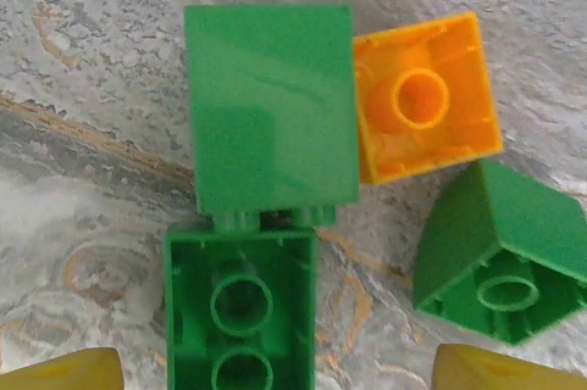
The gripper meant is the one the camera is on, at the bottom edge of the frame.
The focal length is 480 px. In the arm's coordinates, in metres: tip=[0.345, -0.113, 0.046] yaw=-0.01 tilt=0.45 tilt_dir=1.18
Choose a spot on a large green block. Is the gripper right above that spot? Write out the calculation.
Large green block: at (239, 295)
Spot straight below the gripper: (266, 353)
Gap right in the picture ≈ -0.005 m
Gap up in the picture ≈ 0.012 m
Picture right, in the arm's axes = (cos(yaw), sin(yaw)) = (cos(-0.01), sin(-0.01)) = (1.000, -0.010)
Picture up, in the arm's axes = (-sin(yaw), cos(yaw)) = (0.010, 1.000)
Move = gap right · picture right + gap up · picture up = -0.005 · (1.000, -0.010) + 0.012 · (0.010, 1.000) = (-0.005, 0.012) m
Target = tip + move = (0.345, -0.113) + (-0.005, 0.012) = (0.340, -0.101) m
Distance to move = √((-0.005)² + 0.012²) = 0.013 m
Lined up (within 0.02 m)? 0.013 < 0.02, so yes
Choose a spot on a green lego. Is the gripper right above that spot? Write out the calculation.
Green lego: at (510, 262)
Spot straight below the gripper: (266, 353)
Gap right in the picture ≈ 0.057 m
Gap up in the picture ≈ 0.019 m
Picture right, in the arm's axes = (cos(yaw), sin(yaw)) = (cos(-0.01), sin(-0.01)) = (1.000, -0.010)
Picture up, in the arm's axes = (-sin(yaw), cos(yaw)) = (0.010, 1.000)
Move = gap right · picture right + gap up · picture up = 0.057 · (1.000, -0.010) + 0.019 · (0.010, 1.000) = (0.057, 0.018) m
Target = tip + move = (0.345, -0.113) + (0.057, 0.018) = (0.402, -0.095) m
Distance to move = √(0.057² + 0.018²) = 0.060 m
Lined up (within 0.02 m)? 0.060 ≥ 0.02, so no
